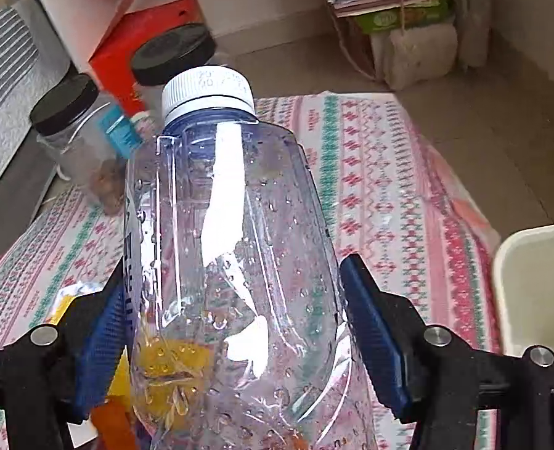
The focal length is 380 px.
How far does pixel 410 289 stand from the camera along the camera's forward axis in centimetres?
30.3

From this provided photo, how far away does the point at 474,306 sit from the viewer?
278 millimetres

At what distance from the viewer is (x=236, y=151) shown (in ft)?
0.39

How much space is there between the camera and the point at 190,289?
9.7 centimetres

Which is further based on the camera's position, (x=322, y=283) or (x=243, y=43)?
(x=243, y=43)

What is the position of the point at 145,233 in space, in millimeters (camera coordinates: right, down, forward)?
(-39, 3, 108)

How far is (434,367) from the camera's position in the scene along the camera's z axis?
0.246 ft

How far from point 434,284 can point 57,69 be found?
1165 mm

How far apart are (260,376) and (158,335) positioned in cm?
2.8

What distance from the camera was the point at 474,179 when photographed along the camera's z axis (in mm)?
666

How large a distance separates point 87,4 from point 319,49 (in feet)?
2.38

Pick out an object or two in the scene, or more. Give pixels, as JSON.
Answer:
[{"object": "clear plastic bottle", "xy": [236, 288]}]

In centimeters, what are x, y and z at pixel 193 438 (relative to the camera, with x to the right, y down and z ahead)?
(-1.9, 5.3, 8.1)

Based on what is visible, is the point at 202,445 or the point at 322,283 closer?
the point at 202,445

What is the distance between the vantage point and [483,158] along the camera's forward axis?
69.0 cm

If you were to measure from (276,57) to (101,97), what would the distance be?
88.8cm

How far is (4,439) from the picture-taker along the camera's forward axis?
277mm

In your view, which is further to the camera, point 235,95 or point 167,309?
point 235,95
